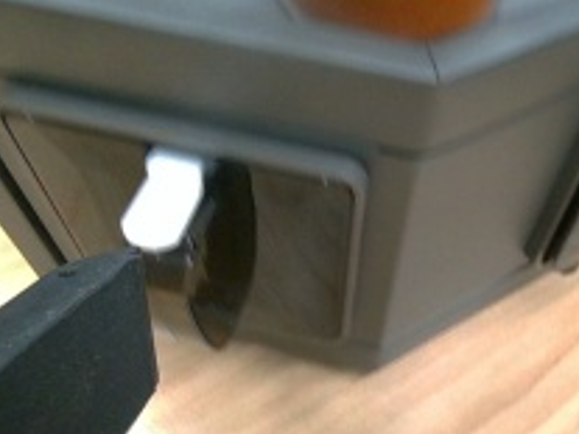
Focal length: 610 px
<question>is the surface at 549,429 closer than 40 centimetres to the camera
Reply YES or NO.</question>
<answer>YES</answer>
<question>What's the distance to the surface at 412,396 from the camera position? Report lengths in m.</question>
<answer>0.230 metres</answer>
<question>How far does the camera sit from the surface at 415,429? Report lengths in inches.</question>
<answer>8.7 inches</answer>
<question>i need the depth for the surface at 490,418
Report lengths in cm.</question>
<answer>22.3 centimetres</answer>
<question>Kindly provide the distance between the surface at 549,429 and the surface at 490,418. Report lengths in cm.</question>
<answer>2.3 centimetres</answer>
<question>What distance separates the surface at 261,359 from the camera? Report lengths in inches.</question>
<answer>9.6 inches</answer>
